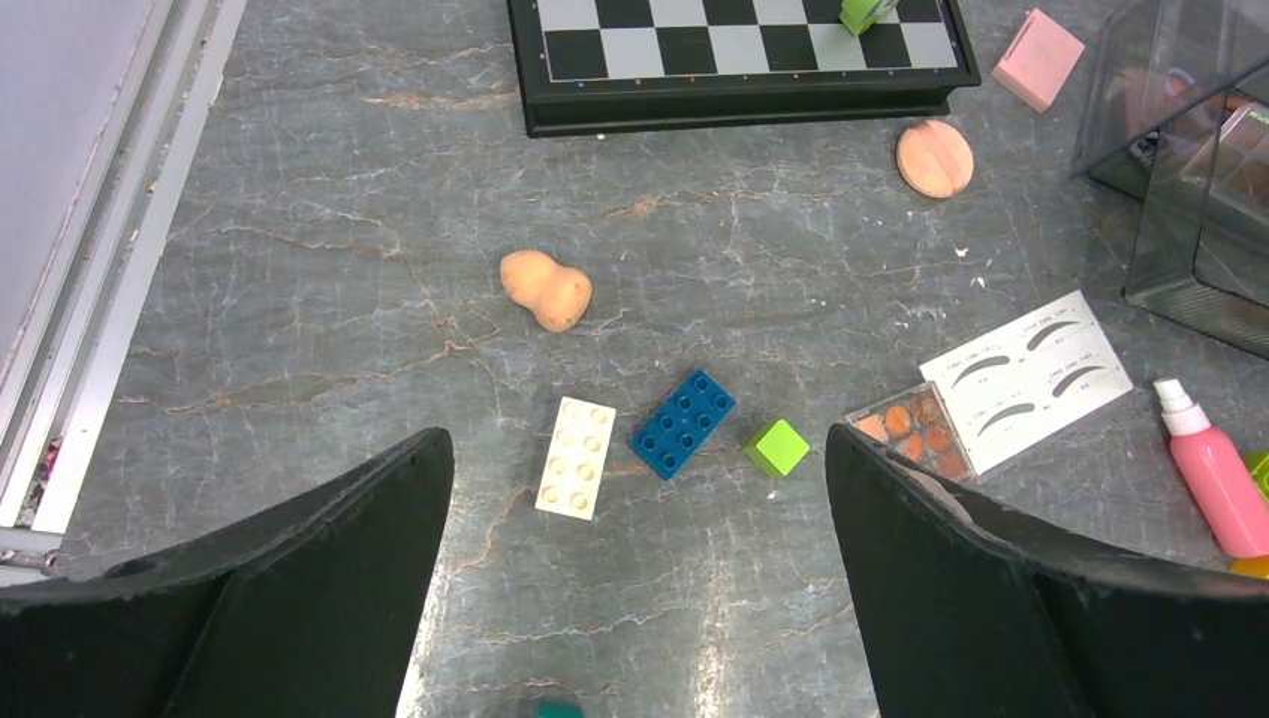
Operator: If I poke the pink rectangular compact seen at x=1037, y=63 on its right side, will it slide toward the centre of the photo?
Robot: Yes.
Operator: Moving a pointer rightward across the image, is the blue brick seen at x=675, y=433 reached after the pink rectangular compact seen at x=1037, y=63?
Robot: No.
